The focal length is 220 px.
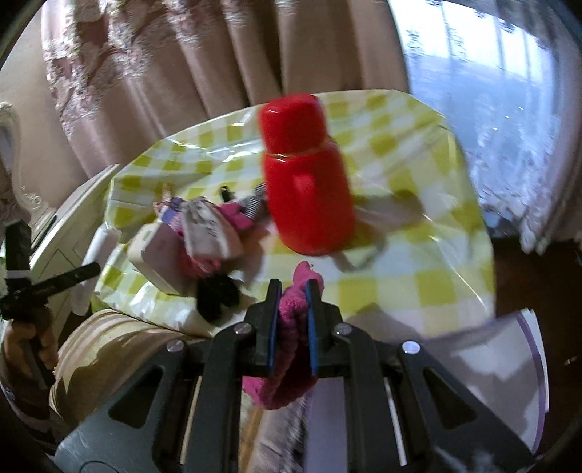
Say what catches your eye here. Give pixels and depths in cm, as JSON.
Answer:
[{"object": "lid", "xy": [294, 125], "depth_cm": 24.5}, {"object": "pink fuzzy cloth", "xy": [291, 327], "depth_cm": 10.1}]

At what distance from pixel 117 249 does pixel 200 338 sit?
39.8 cm

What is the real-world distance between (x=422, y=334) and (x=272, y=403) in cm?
21.5

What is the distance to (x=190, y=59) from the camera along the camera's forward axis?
510mm

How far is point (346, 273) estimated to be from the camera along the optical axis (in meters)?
0.317

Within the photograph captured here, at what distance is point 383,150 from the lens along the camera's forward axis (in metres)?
0.422

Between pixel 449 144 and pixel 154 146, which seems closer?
pixel 449 144

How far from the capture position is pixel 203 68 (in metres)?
0.520

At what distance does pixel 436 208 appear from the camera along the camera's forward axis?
1.087 ft

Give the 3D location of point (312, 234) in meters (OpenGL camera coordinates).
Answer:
(0.025, -0.010, -0.303)

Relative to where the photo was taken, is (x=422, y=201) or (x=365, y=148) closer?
(x=422, y=201)

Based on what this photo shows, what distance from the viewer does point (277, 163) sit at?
27.5 centimetres

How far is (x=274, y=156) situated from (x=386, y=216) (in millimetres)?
228

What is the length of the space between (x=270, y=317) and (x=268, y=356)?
2.0cm

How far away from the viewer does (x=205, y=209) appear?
1.163 ft

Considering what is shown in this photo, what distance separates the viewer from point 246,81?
1.865 ft

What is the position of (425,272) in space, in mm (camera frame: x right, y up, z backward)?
(189, -66, -278)

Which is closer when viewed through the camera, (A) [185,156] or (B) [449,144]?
(B) [449,144]
